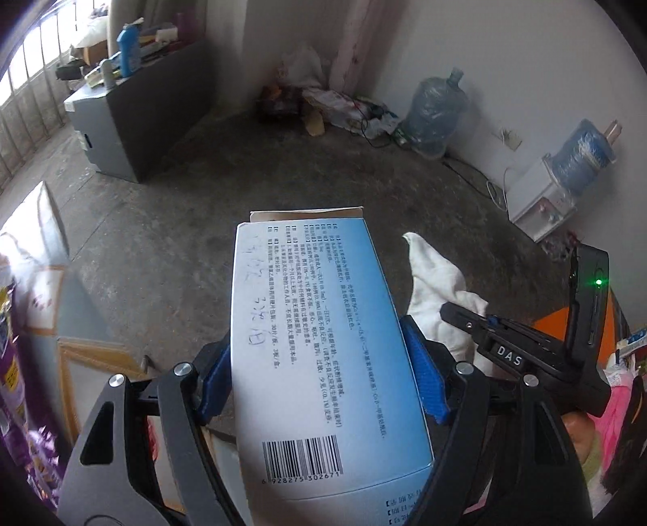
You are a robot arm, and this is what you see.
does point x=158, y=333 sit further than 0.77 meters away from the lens No
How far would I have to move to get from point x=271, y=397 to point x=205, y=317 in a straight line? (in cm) 58.6 centimeters
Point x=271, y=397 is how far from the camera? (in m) 0.077 meters
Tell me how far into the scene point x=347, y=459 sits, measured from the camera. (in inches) 2.5 inches
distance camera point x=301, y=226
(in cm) 12.8 centimeters
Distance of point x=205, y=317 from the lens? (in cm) 57.6 centimeters
